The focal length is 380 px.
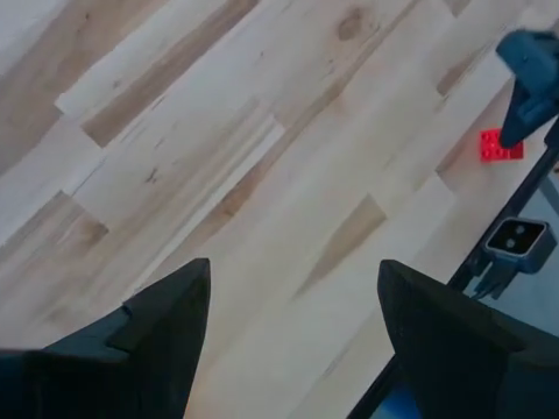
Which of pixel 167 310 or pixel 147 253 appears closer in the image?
pixel 167 310

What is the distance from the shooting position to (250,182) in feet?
1.009

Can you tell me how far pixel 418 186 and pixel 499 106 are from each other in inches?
5.22

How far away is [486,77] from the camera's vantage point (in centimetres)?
39.3

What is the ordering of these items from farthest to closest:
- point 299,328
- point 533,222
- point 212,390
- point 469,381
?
point 533,222 > point 299,328 > point 212,390 > point 469,381

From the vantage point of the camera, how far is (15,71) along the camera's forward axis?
243mm

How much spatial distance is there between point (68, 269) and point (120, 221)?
0.160 feet

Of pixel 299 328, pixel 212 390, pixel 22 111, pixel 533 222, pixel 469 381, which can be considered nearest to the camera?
pixel 469 381

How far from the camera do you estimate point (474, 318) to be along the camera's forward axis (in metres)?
0.072

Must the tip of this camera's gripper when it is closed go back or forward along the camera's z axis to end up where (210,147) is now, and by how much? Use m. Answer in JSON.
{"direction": "forward", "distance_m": 0.184}

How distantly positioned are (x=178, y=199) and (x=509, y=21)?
1.266ft

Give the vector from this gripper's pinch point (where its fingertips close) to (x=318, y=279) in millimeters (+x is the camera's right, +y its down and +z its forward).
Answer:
(28, 42, 227)

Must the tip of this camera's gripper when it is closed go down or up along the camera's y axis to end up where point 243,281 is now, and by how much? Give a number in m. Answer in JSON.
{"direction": "down", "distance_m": 0.039}

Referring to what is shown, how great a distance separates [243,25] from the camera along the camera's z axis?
29.8 cm

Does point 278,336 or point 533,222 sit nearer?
point 278,336

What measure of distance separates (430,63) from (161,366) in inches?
15.01

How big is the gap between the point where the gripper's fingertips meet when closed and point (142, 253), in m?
0.203

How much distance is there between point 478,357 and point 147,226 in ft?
0.828

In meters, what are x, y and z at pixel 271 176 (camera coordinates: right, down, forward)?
(-0.007, -0.027, 0.314)

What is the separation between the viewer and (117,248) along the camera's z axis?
0.273 meters

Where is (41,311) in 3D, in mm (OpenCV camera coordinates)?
(-167, 72, 257)

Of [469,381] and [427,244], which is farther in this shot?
[427,244]

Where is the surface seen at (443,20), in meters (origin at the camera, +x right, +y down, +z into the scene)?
(0.158, -0.183, 0.369)

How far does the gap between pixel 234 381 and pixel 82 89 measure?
0.839 ft

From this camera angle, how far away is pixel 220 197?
0.982 feet

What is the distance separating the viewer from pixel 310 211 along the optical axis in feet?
1.080

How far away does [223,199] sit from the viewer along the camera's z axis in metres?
0.300
